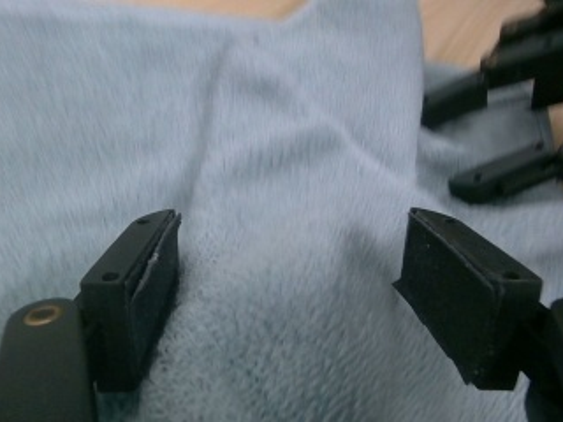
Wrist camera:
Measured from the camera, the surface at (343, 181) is 14.7 cm away.
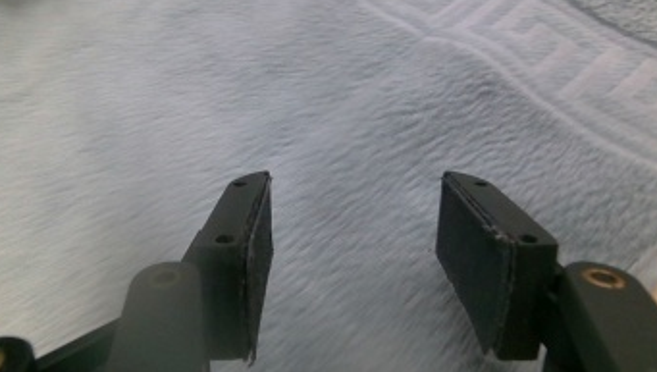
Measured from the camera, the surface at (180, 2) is 20.4 cm away.
